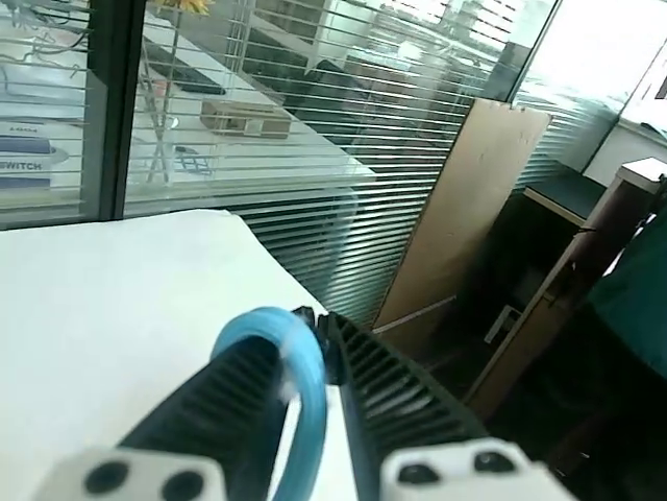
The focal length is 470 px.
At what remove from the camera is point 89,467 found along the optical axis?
0.245 ft

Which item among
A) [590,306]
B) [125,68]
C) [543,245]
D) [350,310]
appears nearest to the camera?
[125,68]

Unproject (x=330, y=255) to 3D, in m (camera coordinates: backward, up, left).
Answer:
(-1.090, -0.012, 0.029)

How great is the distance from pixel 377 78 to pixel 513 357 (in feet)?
2.63

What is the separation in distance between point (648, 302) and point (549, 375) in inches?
11.38

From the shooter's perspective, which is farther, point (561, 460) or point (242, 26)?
point (561, 460)

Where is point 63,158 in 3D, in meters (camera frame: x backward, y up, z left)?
(-0.615, 0.120, 0.366)

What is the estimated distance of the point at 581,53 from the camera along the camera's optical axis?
1.22 m

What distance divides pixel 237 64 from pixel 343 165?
0.32 m

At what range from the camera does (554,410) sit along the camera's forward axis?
1.04m

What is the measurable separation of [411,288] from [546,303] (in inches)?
15.00

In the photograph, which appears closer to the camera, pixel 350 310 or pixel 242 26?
pixel 242 26

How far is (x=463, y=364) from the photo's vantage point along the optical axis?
1.83m

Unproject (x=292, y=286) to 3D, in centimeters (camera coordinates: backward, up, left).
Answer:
(-69.2, -5.4, 7.5)

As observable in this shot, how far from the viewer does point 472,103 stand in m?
1.04

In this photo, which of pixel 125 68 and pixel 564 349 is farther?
pixel 564 349

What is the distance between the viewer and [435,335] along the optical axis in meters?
1.74

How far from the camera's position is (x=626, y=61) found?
4.715 feet

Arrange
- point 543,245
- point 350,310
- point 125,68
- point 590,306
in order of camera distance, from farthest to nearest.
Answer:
1. point 543,245
2. point 350,310
3. point 590,306
4. point 125,68

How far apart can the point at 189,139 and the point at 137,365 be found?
0.36 m

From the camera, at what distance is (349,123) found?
2.868ft

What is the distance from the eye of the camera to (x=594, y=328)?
3.089ft

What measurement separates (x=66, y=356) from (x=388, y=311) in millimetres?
995
